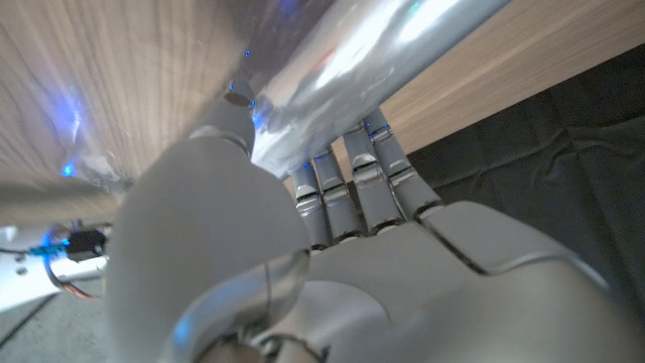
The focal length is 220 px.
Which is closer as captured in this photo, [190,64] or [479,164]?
[190,64]

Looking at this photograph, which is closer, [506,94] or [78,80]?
[78,80]

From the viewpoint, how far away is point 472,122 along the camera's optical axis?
0.384m

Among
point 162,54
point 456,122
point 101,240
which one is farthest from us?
point 456,122

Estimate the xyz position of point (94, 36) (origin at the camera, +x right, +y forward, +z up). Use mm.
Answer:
(-122, 123, 76)

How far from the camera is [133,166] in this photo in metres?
0.264

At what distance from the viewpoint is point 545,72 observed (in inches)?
10.92

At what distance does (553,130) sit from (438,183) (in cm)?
18.7

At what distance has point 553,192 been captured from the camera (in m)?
0.346

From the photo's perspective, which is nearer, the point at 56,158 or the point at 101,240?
the point at 56,158

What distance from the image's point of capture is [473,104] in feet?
1.046

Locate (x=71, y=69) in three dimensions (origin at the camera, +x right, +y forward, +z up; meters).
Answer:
(-0.150, 0.136, 0.066)

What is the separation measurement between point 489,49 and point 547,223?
0.294 metres

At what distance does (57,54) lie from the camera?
0.416 ft

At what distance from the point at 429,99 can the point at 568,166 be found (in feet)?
0.826

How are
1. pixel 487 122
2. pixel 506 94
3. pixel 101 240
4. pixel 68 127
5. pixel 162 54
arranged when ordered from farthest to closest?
pixel 487 122, pixel 506 94, pixel 101 240, pixel 68 127, pixel 162 54

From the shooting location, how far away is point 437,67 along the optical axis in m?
0.221

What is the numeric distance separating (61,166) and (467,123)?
54.9cm

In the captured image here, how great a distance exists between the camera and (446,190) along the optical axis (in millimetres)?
473

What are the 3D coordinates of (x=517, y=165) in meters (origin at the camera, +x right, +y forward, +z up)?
(0.340, 0.381, 0.034)

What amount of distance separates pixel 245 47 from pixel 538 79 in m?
0.363

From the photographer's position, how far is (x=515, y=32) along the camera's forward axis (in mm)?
200

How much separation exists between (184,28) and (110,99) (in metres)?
0.087
